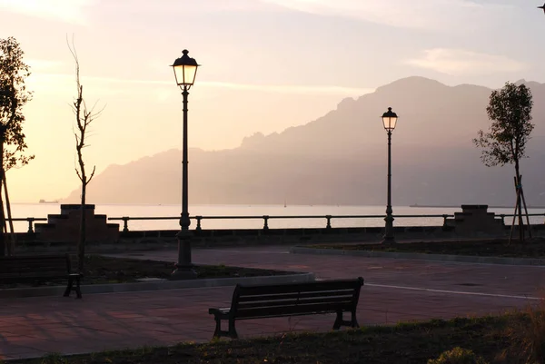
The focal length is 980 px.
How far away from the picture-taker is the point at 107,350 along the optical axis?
1154 cm

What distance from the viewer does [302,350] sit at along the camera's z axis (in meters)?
11.3

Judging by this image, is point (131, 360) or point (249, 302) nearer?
point (131, 360)

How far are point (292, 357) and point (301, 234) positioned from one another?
1306 inches

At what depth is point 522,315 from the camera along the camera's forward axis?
13.4 m

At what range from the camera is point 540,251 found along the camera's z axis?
3134cm

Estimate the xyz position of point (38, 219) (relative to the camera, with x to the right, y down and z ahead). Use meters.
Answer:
(-8.98, 1.43, 37.50)

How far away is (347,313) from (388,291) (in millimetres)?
4440

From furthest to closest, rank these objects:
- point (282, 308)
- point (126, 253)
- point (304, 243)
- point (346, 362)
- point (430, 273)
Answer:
point (304, 243) > point (126, 253) > point (430, 273) > point (282, 308) > point (346, 362)

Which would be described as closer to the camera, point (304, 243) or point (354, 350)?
point (354, 350)

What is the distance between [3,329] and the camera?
45.8 feet

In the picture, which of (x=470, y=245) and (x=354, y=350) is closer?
(x=354, y=350)

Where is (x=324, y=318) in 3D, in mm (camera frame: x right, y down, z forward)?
(819, 2137, 15320)

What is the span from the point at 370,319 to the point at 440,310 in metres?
1.72

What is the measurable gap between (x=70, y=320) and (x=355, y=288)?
15.0ft

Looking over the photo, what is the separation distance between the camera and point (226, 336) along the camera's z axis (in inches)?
496

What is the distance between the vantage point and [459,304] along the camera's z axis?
17453 millimetres

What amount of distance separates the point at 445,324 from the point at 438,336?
1.33 m

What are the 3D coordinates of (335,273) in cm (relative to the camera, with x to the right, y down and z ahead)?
(163, 237, 2520)

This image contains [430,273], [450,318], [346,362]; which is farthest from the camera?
[430,273]

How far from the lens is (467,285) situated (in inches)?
848

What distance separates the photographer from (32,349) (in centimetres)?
1209

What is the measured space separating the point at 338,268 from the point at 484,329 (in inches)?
568
